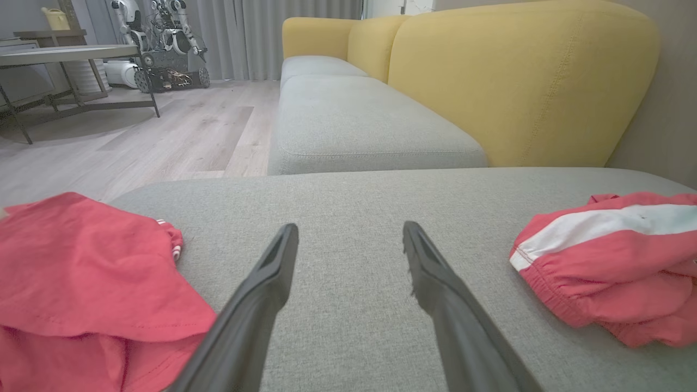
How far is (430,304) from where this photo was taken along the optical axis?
8.2 cm

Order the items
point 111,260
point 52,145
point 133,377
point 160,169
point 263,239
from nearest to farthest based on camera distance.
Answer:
point 133,377 < point 111,260 < point 263,239 < point 160,169 < point 52,145

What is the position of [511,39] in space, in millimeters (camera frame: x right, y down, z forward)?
(414, -430, 658)

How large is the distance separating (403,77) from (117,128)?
5.920 feet

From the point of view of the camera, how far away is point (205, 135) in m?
1.612

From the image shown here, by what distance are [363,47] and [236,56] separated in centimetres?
202.8

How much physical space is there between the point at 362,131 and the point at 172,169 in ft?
3.348

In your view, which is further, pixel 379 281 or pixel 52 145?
pixel 52 145

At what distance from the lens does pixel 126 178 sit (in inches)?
44.58

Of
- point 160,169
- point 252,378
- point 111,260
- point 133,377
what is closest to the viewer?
point 252,378

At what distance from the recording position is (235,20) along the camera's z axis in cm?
299.0

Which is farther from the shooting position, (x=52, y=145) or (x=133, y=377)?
(x=52, y=145)

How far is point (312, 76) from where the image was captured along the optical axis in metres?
1.335

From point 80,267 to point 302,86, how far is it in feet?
3.523

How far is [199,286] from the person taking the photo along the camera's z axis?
232 mm

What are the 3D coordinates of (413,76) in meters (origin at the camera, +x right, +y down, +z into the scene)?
(0.298, -0.604, 1.211)

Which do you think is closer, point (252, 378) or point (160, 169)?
point (252, 378)

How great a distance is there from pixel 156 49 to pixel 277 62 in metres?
1.298

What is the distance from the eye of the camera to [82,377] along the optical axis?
0.159m

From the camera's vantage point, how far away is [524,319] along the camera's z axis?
0.215 m

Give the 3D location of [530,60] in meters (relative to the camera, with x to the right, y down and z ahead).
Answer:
(0.427, -0.346, 0.605)

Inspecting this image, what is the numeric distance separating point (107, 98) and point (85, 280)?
3.094 meters

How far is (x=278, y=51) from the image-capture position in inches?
128.26
